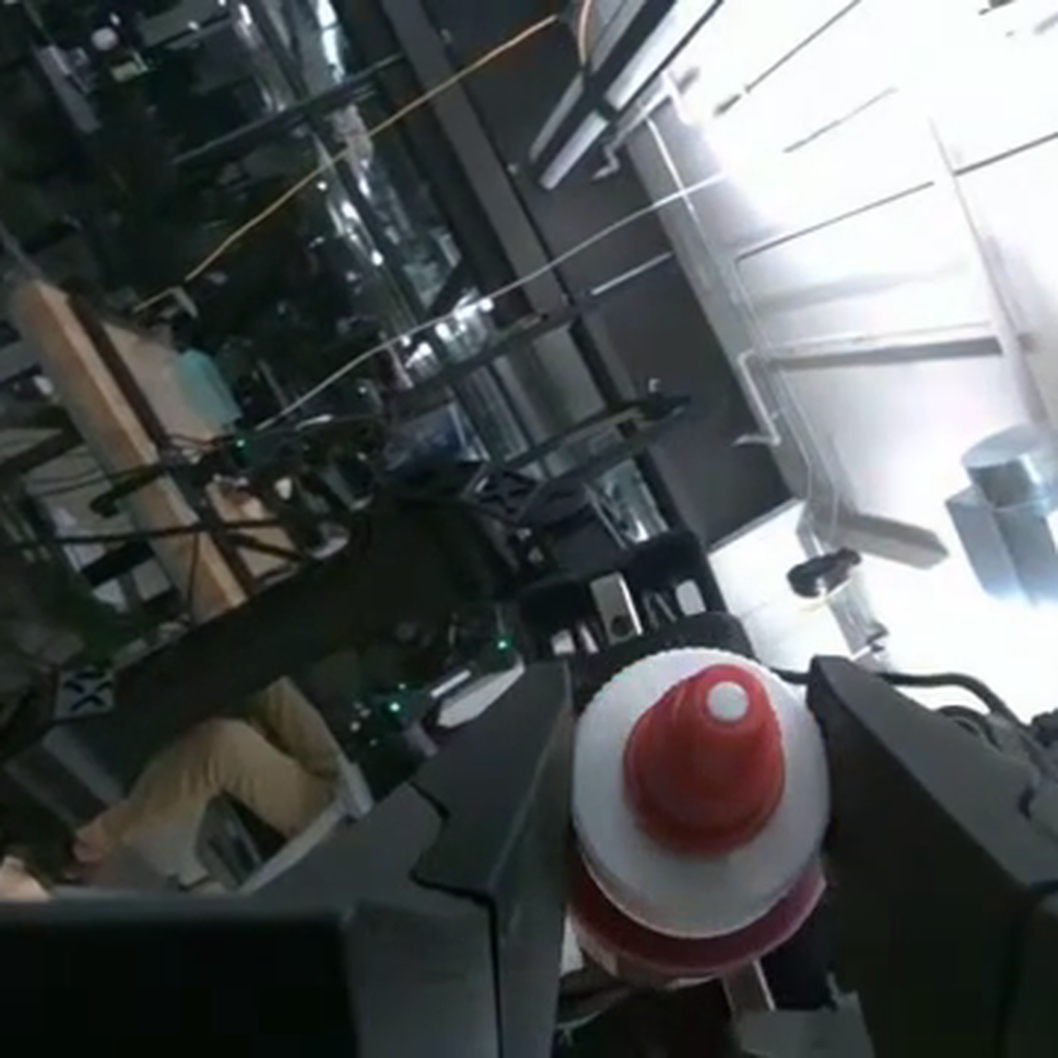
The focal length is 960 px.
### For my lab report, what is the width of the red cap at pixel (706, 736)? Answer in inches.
0.6

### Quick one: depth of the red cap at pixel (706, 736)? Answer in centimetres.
8.8

